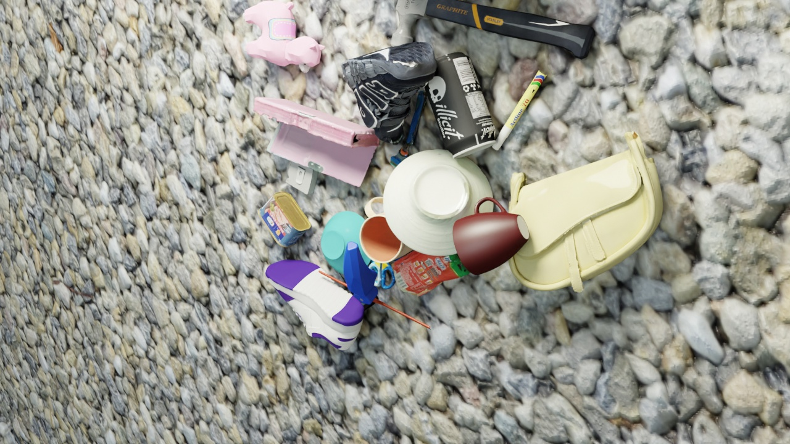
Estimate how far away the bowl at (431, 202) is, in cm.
87.6
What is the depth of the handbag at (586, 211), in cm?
80.4
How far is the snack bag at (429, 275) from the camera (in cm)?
96.8
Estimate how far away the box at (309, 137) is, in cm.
103.1
